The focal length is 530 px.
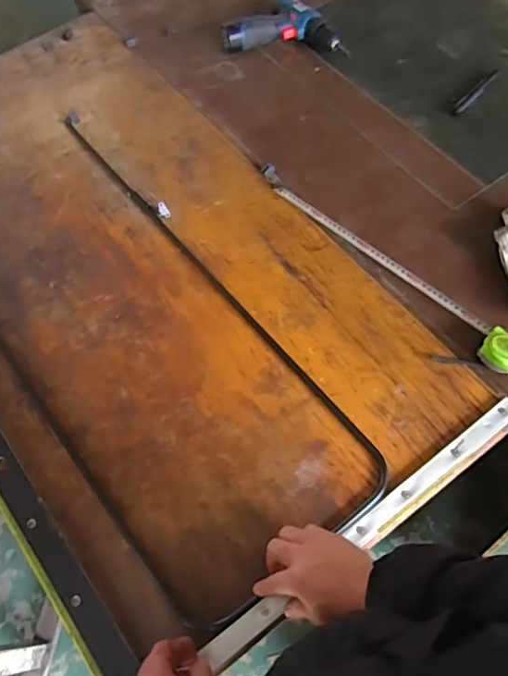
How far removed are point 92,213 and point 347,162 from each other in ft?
1.507

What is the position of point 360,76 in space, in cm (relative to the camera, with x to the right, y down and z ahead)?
(21.3, -52.2, 111.6)

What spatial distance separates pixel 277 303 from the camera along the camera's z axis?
2.774ft

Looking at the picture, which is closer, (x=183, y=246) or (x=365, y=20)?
(x=183, y=246)

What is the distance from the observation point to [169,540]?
26.62 inches

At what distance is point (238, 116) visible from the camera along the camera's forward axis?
1038 mm

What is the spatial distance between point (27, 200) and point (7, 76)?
33.0 cm

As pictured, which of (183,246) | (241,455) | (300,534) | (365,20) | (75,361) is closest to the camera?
(300,534)

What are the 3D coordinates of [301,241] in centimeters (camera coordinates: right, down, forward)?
(7.8, -15.7, 89.6)

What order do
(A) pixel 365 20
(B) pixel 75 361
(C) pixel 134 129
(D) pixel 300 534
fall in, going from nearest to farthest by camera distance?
(D) pixel 300 534 < (B) pixel 75 361 < (C) pixel 134 129 < (A) pixel 365 20

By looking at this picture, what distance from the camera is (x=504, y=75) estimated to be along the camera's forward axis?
3.558 feet

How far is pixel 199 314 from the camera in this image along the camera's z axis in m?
0.839

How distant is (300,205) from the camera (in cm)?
92.8

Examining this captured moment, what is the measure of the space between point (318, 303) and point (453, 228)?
25.7 centimetres

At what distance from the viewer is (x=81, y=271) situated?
0.886m

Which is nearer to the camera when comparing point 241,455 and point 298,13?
point 241,455

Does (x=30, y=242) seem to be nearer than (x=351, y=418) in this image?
No

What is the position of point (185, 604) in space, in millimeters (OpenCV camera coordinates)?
(-86, 334, 639)

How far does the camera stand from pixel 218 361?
79.8 cm

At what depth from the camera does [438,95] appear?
1.066m

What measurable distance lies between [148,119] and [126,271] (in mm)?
347

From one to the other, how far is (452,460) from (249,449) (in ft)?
0.909

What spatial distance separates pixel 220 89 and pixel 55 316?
0.559 meters
